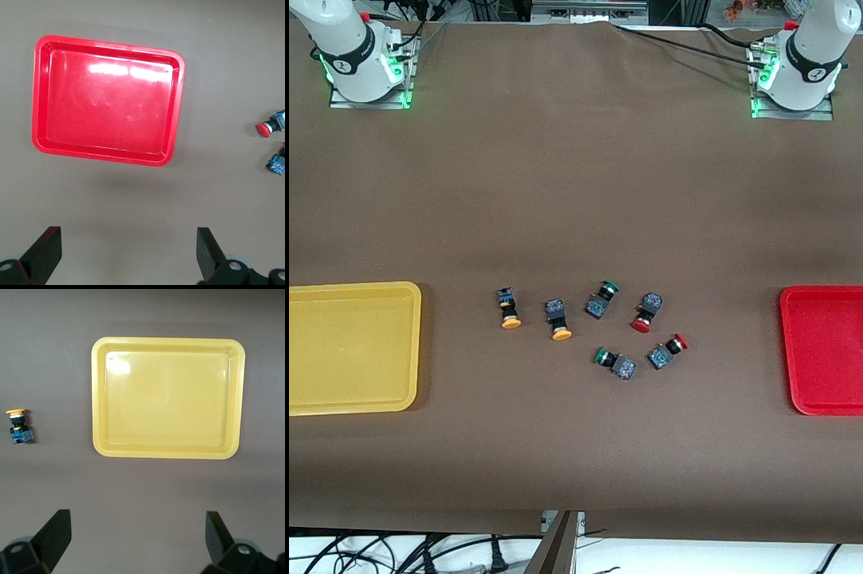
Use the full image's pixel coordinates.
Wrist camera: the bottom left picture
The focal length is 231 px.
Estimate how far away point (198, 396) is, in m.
0.533
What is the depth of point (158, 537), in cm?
58.7
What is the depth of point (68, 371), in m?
0.532
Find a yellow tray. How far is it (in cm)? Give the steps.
Position in the image: (166, 396)
Endpoints: (92, 396), (242, 399)
Apparent size = √((242 - 92)² + (399 - 396)²) = 150 px
Actual size ≈ 33.5 cm
Depth = focal length × actual size / apparent size = 231 × 33.5 / 150 = 51.6 cm
